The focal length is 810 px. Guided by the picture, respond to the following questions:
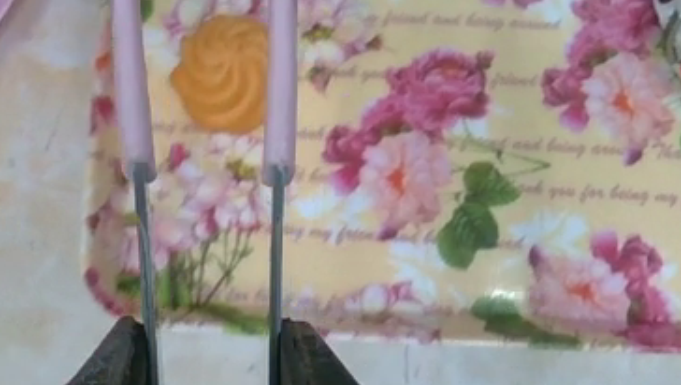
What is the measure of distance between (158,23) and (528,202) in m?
0.143

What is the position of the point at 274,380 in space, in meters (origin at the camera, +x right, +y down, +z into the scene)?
(-0.013, 0.036, 0.152)

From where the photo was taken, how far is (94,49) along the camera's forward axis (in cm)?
28.5

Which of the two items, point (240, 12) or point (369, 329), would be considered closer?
point (369, 329)

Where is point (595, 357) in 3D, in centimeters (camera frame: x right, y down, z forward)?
(8.2, 5.4, 27.3)

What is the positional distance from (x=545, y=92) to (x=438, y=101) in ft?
0.119

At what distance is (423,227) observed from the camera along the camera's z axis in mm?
275

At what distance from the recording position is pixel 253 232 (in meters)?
0.272

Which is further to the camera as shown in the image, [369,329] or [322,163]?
[322,163]

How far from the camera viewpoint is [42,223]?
27.1 cm

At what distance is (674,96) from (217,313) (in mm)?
171

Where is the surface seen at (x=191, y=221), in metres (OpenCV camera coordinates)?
(-0.051, 0.010, 0.272)

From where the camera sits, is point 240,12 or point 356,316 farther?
point 240,12

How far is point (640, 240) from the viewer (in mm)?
278

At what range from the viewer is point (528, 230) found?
277 mm

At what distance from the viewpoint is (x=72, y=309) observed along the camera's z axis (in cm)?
26.6

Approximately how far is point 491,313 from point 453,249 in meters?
0.024

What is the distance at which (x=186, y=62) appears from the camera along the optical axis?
0.898ft

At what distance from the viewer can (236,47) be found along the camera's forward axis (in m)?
0.271

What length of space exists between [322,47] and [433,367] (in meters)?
0.115

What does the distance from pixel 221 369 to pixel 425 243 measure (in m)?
0.080
